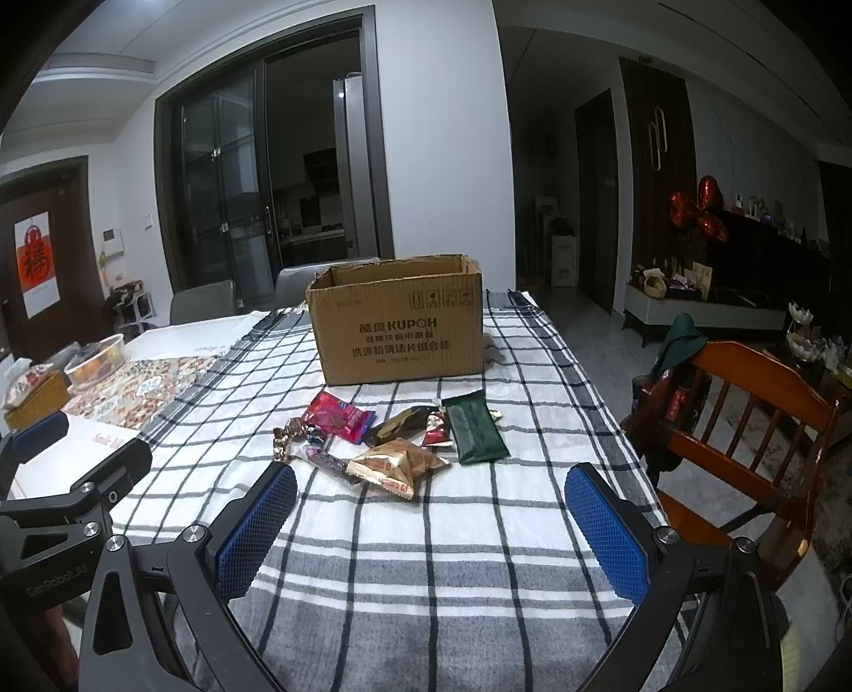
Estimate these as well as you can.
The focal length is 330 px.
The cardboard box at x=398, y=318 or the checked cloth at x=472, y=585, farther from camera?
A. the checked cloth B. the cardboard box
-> B. the cardboard box
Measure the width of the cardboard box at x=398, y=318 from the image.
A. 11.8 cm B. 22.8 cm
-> B. 22.8 cm
